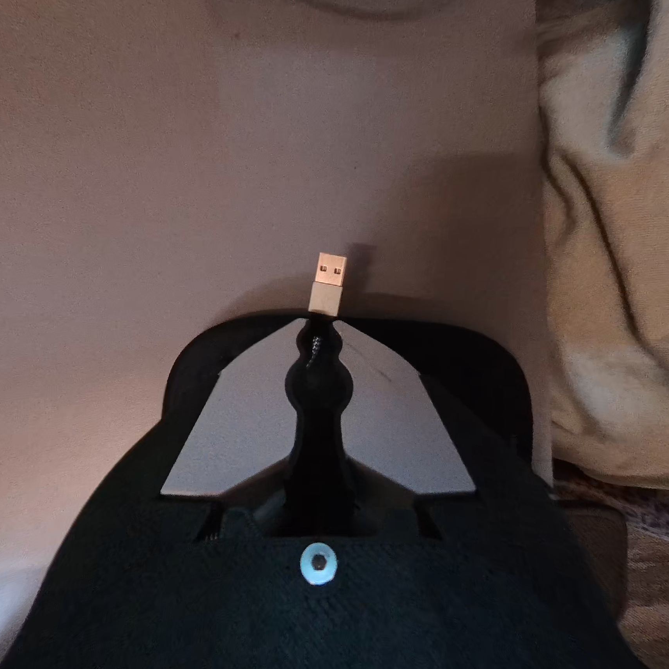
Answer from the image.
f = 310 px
Say the depth of point 61,143. Round it.
Looks like 16 cm.

Can you tell if point 514,569 is closer to the camera than the USB plug at pixel 327,283?
yes

What's the z-distance of point 633,23 from the camera? Round it.
Depth: 18 cm.

What's the camera depth reading for point 284,266? Round it.
The depth is 17 cm.

